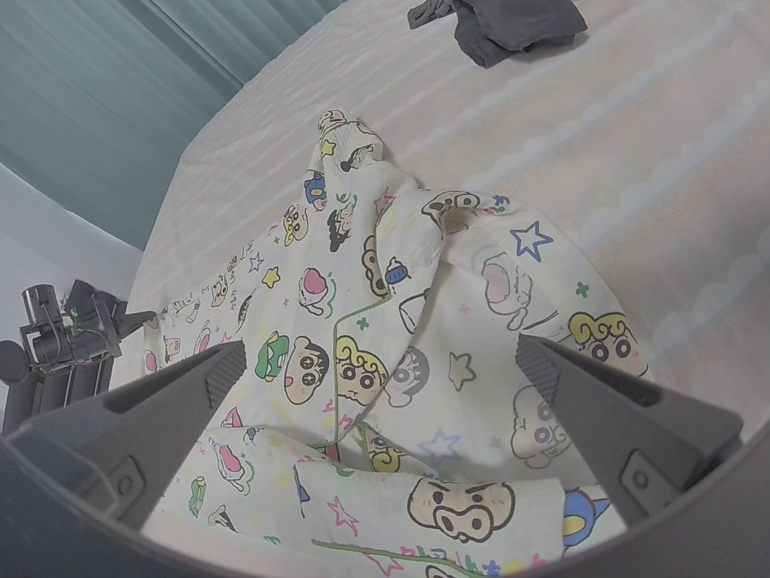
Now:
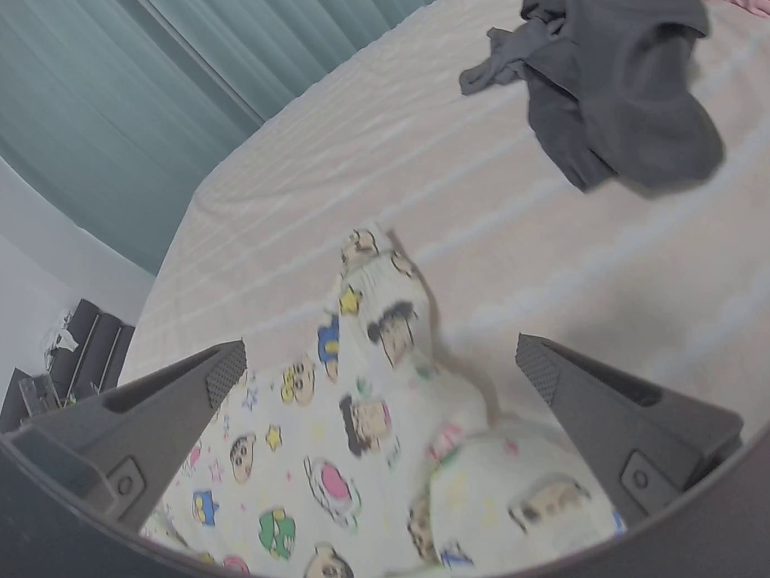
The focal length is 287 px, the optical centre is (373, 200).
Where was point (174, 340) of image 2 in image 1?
[176, 262]
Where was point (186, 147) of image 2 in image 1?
[169, 117]
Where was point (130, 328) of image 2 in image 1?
[126, 296]
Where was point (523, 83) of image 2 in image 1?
[454, 13]
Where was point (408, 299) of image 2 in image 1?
[369, 144]
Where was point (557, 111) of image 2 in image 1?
[474, 24]
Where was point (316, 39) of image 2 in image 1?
[289, 5]
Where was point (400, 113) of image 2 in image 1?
[363, 49]
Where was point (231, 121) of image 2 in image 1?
[211, 87]
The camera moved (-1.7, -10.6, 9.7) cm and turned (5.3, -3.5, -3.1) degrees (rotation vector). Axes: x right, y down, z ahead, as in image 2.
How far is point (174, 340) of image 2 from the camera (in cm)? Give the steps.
In image 1: (176, 262)
Lens distortion: too large to triangulate
Depth by eye ≈ 44.0 cm
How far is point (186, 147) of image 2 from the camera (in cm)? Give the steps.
In image 1: (169, 117)
Lens distortion: too large to triangulate
Depth by eye ≈ 140.1 cm
